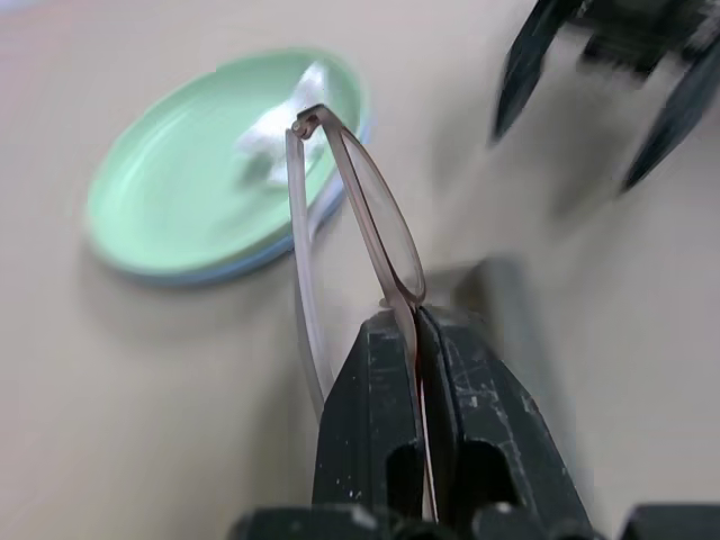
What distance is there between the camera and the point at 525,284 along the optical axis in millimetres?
206

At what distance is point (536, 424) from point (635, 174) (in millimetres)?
165

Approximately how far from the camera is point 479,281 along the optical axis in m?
0.211

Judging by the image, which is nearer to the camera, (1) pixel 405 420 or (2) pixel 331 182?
(1) pixel 405 420

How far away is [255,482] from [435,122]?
221mm

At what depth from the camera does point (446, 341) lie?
0.258 feet

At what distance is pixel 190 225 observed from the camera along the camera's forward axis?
26.6 centimetres

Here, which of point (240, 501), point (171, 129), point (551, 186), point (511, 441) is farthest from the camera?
point (171, 129)

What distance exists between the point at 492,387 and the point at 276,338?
0.538 feet

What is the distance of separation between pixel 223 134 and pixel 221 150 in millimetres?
16

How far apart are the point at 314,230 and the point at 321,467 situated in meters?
0.196

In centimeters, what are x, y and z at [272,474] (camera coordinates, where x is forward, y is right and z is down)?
(18.8, -3.7, 8.6)

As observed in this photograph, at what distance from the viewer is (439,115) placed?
0.275 meters

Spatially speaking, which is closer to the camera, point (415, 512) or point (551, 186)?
point (415, 512)

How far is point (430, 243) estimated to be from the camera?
9.03 inches

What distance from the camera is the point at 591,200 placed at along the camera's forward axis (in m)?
0.224

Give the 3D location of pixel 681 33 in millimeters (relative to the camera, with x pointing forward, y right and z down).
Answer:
(189, 139, -104)

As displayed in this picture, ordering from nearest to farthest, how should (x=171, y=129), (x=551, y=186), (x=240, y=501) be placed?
(x=240, y=501) < (x=551, y=186) < (x=171, y=129)

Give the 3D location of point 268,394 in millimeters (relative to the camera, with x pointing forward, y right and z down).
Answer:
(205, -43, 57)

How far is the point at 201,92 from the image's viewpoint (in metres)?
0.344

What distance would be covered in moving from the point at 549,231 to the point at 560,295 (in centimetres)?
3.6

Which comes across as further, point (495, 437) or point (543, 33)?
point (543, 33)

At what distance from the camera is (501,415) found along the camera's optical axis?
0.064 meters
